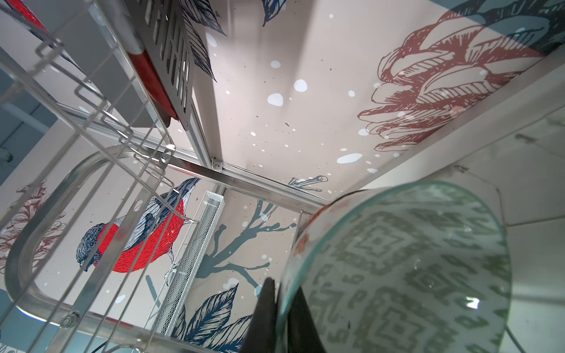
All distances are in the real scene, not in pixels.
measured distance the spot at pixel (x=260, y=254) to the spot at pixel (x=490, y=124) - 0.58 m
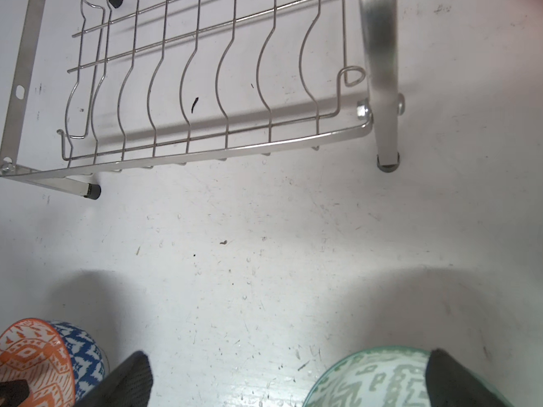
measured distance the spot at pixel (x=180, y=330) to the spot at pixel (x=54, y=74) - 0.36 m
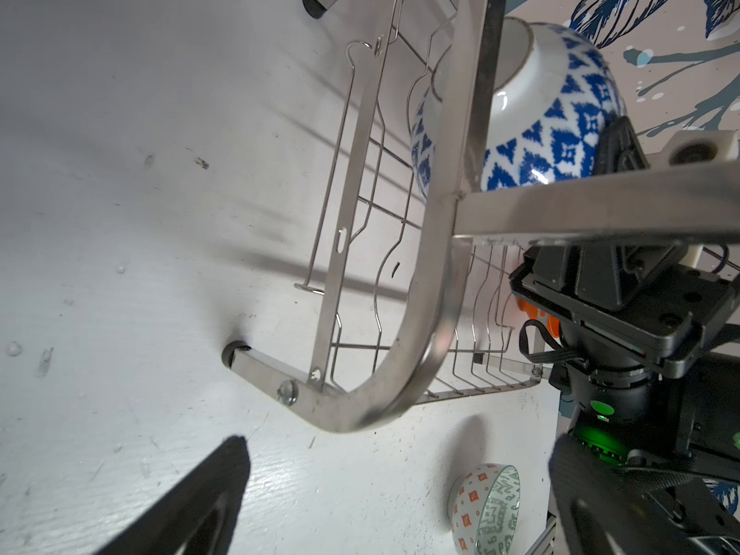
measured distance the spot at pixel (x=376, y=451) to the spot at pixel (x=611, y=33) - 0.54 m
